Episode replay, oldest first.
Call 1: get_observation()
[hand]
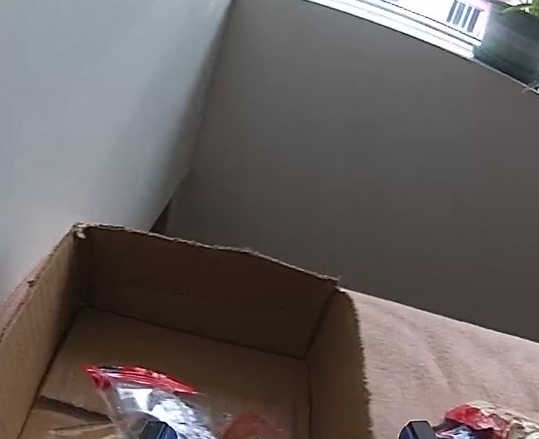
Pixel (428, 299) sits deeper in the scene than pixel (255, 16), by 0.171m.
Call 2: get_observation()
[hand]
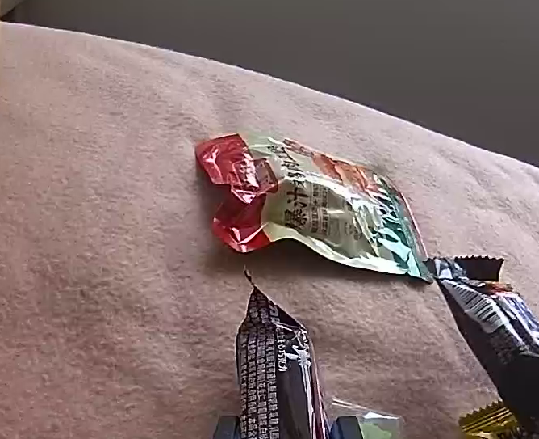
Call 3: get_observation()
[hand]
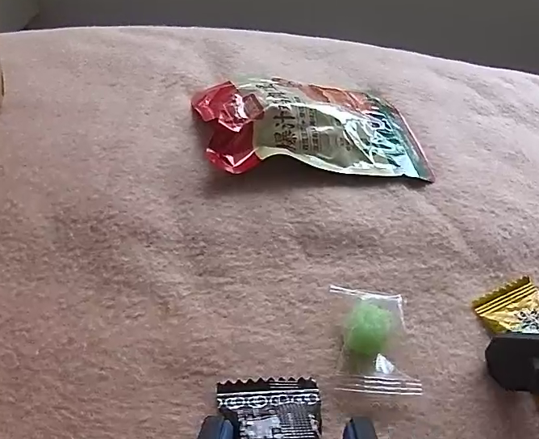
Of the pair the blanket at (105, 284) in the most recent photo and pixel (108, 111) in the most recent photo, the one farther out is pixel (108, 111) in the most recent photo.
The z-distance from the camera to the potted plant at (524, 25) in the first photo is 0.698m.
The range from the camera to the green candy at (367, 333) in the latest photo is 0.138m.
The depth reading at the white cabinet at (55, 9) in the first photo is 0.235m.
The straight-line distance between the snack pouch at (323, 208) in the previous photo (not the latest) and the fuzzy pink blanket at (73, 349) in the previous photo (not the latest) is 0.107m.
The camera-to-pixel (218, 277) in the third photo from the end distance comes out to 0.290m.
